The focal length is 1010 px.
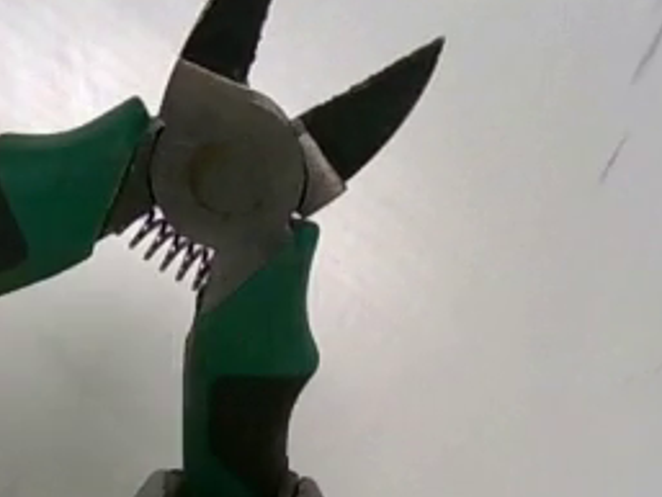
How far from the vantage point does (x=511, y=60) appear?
1.037 feet

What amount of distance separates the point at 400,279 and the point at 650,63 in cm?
10.4

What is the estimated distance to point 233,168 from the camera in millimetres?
117

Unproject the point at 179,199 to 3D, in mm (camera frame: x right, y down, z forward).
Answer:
(-18, -5, 117)

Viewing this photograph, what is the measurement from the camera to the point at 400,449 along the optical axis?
29.4 centimetres

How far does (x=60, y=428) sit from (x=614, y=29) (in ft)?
0.672

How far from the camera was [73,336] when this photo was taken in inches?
11.08

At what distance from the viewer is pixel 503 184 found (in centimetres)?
31.1

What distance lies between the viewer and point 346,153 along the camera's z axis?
0.122 m

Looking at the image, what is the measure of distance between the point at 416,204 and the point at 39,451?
130 mm

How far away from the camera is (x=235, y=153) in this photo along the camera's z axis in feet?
0.383

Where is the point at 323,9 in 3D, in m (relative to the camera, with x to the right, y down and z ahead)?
(-0.003, -0.069, 0.307)

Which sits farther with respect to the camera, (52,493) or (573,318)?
(573,318)

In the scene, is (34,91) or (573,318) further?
(573,318)

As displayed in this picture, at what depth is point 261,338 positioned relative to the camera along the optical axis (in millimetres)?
120

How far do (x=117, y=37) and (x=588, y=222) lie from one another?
0.491ft

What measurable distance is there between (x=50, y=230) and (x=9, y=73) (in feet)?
0.615

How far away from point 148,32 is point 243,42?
0.189 m

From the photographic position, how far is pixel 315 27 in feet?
1.005

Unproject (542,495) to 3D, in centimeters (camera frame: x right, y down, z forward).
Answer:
(6.3, 7.4, 30.0)
